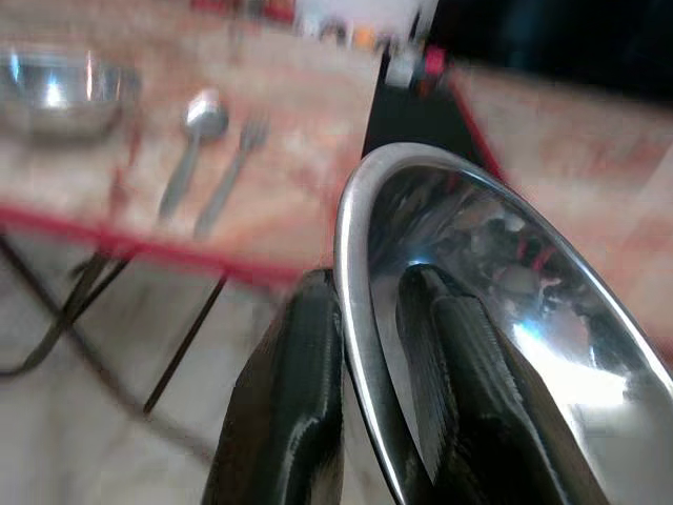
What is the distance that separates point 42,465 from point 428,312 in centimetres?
102.4

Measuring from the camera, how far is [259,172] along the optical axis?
328 millimetres

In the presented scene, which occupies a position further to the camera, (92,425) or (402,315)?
(92,425)

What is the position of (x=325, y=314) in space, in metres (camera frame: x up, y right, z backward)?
(-0.011, -0.002, -0.072)

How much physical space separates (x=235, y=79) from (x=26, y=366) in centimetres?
71.0

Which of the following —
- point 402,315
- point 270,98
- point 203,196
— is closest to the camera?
point 402,315

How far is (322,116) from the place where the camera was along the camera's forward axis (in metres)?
0.458

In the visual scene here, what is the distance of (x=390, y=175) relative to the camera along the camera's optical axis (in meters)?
0.124

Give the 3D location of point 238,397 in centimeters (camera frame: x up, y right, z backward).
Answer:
(-2.2, -1.5, -6.3)

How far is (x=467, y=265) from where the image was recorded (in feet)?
0.586

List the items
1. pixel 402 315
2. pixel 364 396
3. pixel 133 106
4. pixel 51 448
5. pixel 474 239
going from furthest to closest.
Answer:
pixel 51 448 > pixel 133 106 > pixel 474 239 > pixel 402 315 > pixel 364 396

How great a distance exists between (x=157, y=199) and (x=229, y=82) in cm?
27.4

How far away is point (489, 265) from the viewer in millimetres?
183

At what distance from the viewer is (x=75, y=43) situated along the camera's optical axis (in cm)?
51.8

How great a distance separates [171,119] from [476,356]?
379 mm

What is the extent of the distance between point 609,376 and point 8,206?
0.319m

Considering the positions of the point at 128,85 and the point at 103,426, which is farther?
the point at 103,426

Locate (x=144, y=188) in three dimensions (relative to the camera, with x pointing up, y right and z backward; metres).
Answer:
(0.041, -0.130, -0.283)

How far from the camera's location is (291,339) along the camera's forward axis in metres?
0.066

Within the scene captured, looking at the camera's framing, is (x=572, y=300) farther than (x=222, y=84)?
No

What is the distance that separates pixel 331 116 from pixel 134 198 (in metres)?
0.254

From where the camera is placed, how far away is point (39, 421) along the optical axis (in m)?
0.871

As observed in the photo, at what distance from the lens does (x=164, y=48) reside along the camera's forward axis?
1.859 feet
